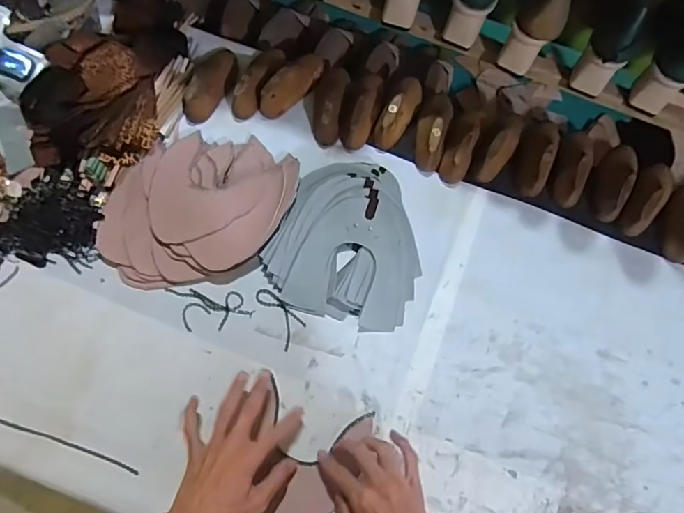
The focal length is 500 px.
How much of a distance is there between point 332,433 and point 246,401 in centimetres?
12.2

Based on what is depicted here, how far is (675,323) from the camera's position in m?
0.690

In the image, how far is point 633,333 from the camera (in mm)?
679

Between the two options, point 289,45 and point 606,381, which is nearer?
point 606,381

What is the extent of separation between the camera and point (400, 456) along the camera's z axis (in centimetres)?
55.9

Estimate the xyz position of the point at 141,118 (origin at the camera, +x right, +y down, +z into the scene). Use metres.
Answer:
(-0.284, -0.196, 0.704)

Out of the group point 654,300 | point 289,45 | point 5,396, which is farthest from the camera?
point 289,45

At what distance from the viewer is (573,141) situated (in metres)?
0.773

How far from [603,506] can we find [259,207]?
577mm

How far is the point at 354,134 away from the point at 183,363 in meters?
0.402

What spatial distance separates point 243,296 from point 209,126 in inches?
11.07

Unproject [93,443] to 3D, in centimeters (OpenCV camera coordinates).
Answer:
(-29.5, 22.3, 58.9)

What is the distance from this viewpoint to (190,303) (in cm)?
66.2

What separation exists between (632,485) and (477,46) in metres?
0.623

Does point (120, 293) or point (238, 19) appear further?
point (238, 19)

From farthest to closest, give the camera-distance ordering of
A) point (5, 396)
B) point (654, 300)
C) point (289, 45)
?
point (289, 45), point (654, 300), point (5, 396)

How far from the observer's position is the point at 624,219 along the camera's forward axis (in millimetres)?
729

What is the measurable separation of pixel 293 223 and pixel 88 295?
0.288 meters

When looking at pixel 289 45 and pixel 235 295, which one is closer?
pixel 235 295

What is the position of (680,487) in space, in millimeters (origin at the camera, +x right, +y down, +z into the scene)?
(420, 286, 617)

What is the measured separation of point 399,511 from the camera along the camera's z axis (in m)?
0.504

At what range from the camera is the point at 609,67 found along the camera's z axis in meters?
0.643

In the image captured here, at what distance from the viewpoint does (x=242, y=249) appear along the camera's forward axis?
666 mm
